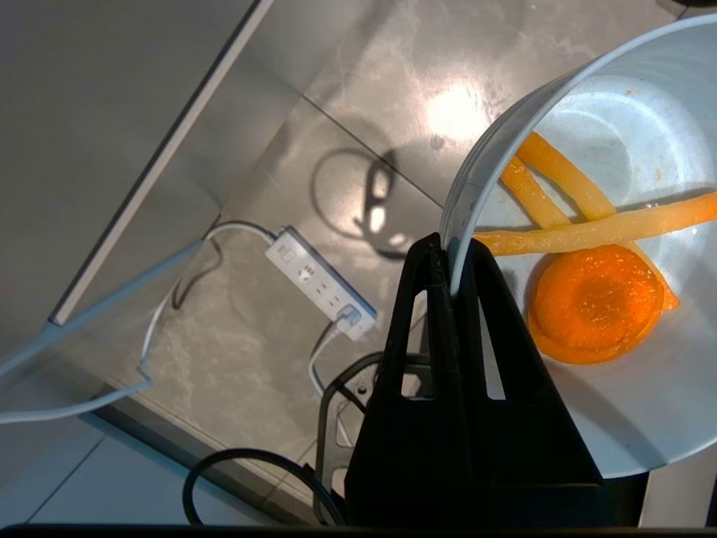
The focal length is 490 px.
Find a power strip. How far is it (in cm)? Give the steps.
Location: (294, 256)
Edge pixels: (276, 239), (368, 330)
Apparent size = √((368 - 276)² + (330 - 239)²) = 129 px
Physical size ≈ 21.2 cm
Depth = focal length · physical size / apparent size = 490 · 21.2 / 129 = 80.5 cm
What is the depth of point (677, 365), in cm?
20.0
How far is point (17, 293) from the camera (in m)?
0.285
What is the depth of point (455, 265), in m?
0.126
